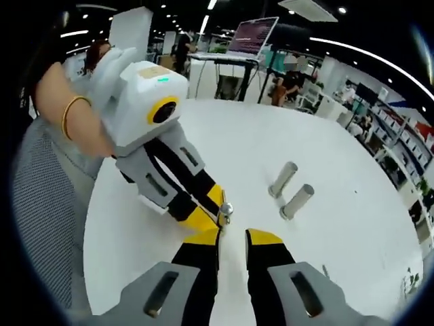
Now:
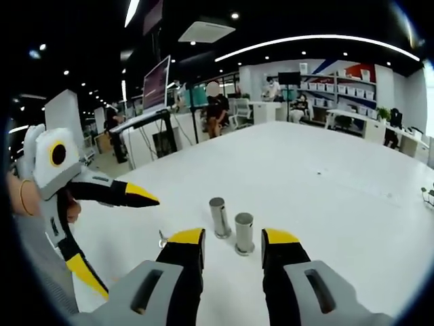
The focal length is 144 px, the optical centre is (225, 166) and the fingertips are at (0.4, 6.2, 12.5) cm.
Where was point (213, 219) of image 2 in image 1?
[278, 177]
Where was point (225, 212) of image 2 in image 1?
[291, 178]
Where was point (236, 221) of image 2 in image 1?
[303, 188]
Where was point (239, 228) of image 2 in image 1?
[299, 195]
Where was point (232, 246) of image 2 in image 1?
[278, 207]
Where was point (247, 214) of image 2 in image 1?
[311, 187]
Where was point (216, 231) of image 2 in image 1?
[272, 187]
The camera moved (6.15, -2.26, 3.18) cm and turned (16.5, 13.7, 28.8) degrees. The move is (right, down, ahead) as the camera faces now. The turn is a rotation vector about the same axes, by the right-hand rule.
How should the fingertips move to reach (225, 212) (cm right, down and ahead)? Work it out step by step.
In image 1: (291, 178)
Lens distortion: too large to triangulate
Estimated depth ≈ 17.7 cm
Right of the camera ≈ 0.0 cm
Down from the camera ≈ 5.9 cm
From the fingertips = (right, down, depth) − fingertips = (0.0, 5.9, 17.7) − (0.4, 6.2, 12.5) = (-0.4, -0.3, 5.2) cm
If I closed now, would that point be between the fingertips? no
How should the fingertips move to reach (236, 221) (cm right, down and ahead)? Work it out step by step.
In image 1: (303, 188)
Lens distortion: too large to triangulate
Estimated depth ≈ 14.4 cm
Right of the camera ≈ 1.1 cm
Down from the camera ≈ 5.8 cm
From the fingertips = (right, down, depth) − fingertips = (1.1, 5.8, 14.4) − (0.4, 6.2, 12.5) = (0.7, -0.4, 1.9) cm
If I closed now, would that point be between the fingertips? no
